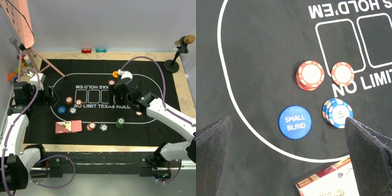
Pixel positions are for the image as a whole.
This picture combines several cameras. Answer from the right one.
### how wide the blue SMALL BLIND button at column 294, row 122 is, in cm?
The blue SMALL BLIND button at column 294, row 122: about 4.9 centimetres.

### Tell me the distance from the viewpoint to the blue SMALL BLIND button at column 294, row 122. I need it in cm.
Roughly 28.0 centimetres from the viewpoint.

